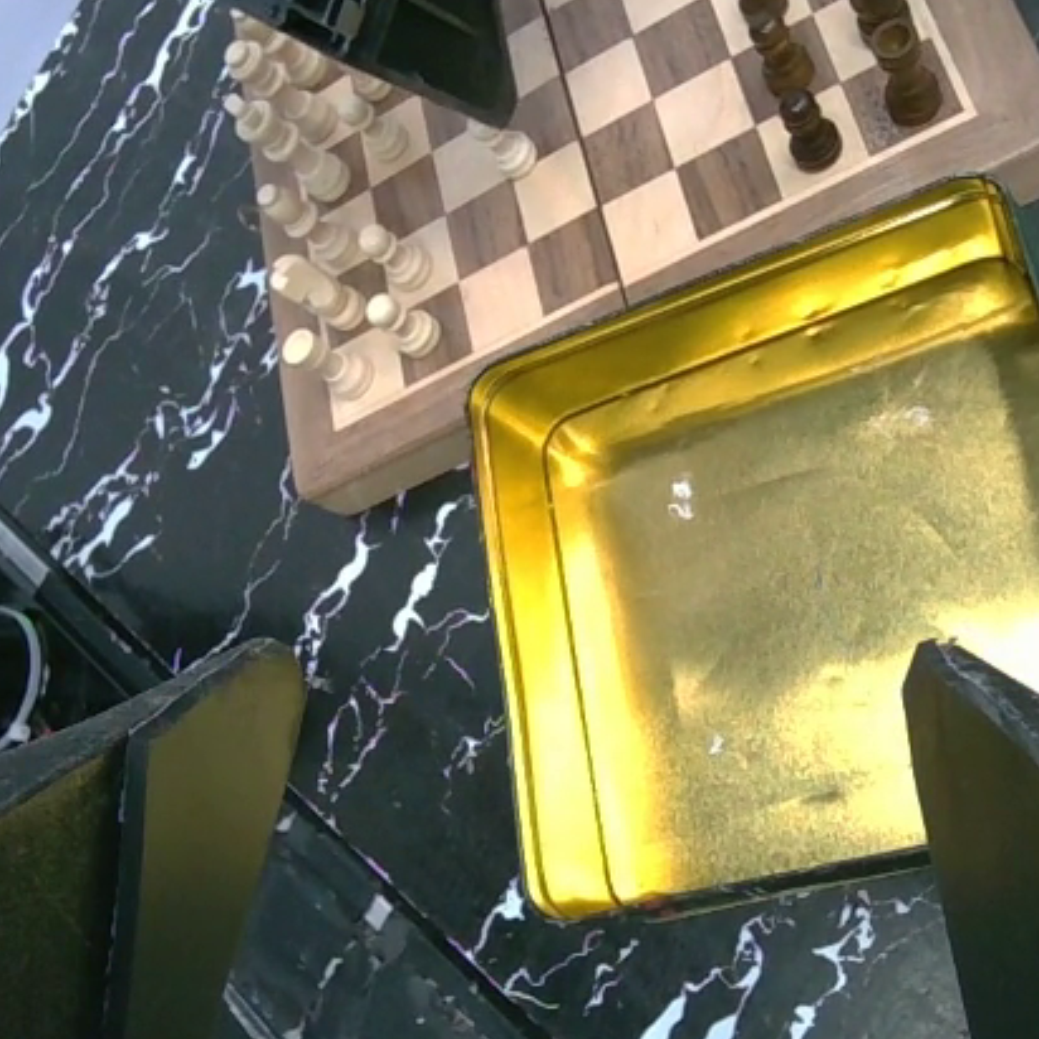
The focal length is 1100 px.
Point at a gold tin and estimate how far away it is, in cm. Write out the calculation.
Position in the image: (795, 490)
Endpoints: (678, 291), (880, 865)
Span in the image = √((880 − 678)² + (865 − 291)²) = 609 px
Real span ≈ 17.5 cm
Distance from the camera = focal length × real span / span in the image = 1100 × 17.5 / 609 = 31.6 cm
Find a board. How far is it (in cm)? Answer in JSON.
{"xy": [661, 192], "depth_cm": 36.4}
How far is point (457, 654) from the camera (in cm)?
38.4
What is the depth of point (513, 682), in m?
0.31
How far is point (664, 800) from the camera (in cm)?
33.5
